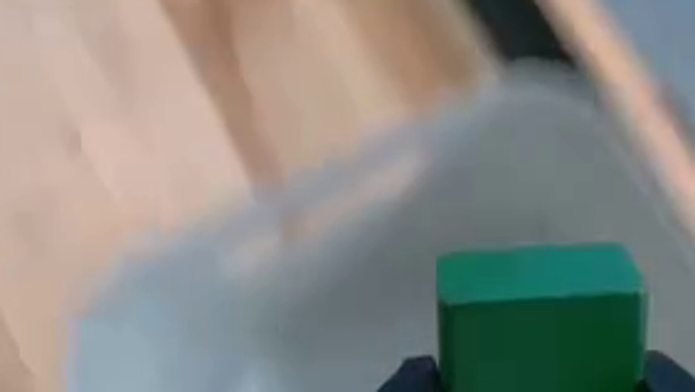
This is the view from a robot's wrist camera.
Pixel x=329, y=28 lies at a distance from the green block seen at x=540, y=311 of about 20.8 centimeters.
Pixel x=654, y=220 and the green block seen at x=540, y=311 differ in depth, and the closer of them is the green block seen at x=540, y=311.
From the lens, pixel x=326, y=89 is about 27.5 centimeters away.
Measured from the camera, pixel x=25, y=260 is 26.1 centimeters away.
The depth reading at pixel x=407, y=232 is 25.6 centimeters.
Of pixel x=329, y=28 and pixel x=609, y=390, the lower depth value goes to pixel x=609, y=390.
